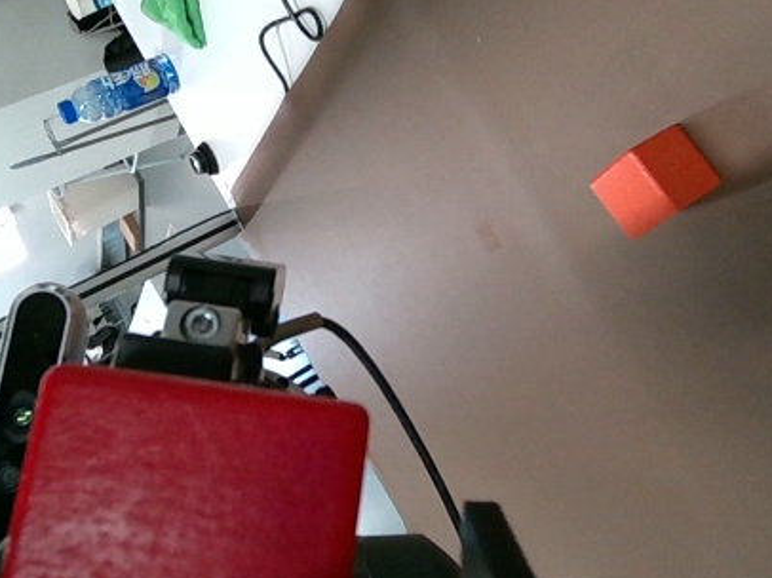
- the red block at (662, 173) left/right of gripper: Right
- tool tip to the red block at (662, 173) along axis: 12 inches
- hand-cam up/down offset from the gripper's centerline to the red block at (662, 173): 3 inches up
